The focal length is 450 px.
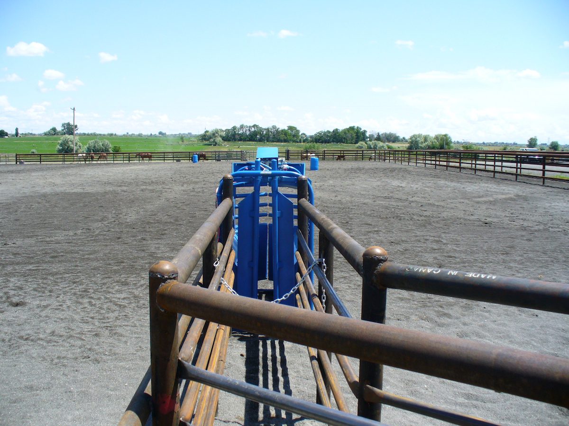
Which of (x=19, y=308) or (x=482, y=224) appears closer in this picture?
(x=19, y=308)

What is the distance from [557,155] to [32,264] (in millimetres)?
16667

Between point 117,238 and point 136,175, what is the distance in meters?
16.3

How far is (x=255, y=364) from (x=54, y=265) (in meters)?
4.40

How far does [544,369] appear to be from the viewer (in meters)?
0.82

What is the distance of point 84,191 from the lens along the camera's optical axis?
54.0 ft

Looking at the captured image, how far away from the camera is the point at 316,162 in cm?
2761

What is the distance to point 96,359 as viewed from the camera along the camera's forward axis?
12.7 feet

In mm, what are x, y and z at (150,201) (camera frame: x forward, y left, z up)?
(13719, 4089, 355)

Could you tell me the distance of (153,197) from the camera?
14.7 metres

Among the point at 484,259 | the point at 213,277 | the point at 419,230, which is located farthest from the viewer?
the point at 419,230

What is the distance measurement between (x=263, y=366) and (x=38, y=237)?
6812 mm

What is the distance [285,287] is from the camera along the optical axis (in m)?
4.48

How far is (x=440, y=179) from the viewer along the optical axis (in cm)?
2016

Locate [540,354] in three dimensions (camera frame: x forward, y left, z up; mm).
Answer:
(836, -476, -264)

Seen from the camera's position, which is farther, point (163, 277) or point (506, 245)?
point (506, 245)

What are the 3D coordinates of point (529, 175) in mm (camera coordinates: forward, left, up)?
(18828, -10260, 1559)

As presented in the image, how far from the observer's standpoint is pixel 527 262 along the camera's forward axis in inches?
266

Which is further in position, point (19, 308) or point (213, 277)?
point (19, 308)

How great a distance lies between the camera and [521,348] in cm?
403

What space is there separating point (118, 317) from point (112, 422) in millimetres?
1958

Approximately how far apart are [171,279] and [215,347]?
131 cm

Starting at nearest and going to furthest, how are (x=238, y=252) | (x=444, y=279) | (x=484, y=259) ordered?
(x=444, y=279)
(x=238, y=252)
(x=484, y=259)
